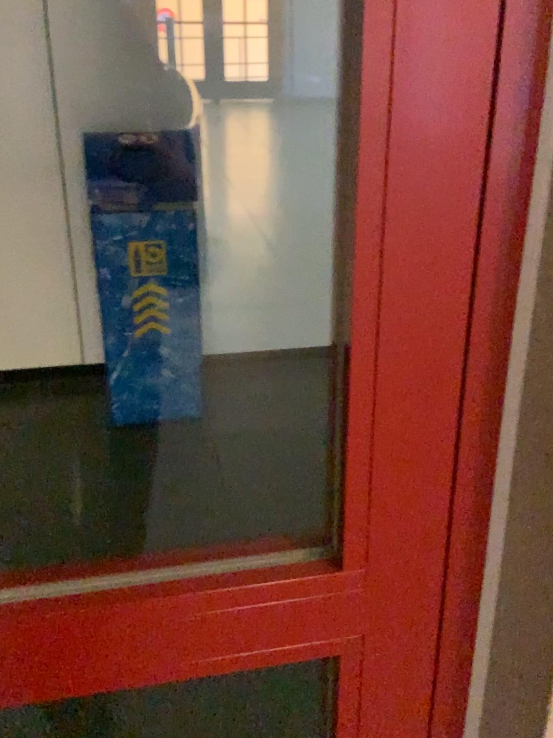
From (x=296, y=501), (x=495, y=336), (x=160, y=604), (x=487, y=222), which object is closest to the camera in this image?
(x=487, y=222)

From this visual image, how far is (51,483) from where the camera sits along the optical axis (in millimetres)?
2709

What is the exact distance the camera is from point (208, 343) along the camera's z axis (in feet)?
11.5

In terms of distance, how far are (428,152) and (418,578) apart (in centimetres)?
36

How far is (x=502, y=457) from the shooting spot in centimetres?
65

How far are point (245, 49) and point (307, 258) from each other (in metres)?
0.93

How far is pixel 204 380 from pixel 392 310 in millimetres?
2874

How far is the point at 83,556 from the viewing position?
2406 millimetres

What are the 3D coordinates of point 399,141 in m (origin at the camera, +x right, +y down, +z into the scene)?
(0.08, -0.15, 0.52)

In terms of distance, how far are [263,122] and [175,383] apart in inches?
43.9

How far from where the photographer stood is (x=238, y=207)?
3.26 meters

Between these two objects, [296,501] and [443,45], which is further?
[296,501]

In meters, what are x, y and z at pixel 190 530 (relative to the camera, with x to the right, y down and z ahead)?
(-0.27, 0.51, 2.51)

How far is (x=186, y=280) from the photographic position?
2148mm

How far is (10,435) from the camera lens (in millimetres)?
2958

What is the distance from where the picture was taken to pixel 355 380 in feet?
1.96

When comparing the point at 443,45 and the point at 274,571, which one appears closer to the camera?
the point at 443,45

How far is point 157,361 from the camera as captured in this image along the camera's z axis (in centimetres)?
291

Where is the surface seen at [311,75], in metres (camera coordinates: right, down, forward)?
(0.14, -1.19, 3.12)

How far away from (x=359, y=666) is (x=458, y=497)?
0.19 m

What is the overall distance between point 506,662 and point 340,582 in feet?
0.59

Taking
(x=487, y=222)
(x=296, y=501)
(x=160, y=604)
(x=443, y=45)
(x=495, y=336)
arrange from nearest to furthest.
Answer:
(x=443, y=45) < (x=487, y=222) < (x=495, y=336) < (x=160, y=604) < (x=296, y=501)
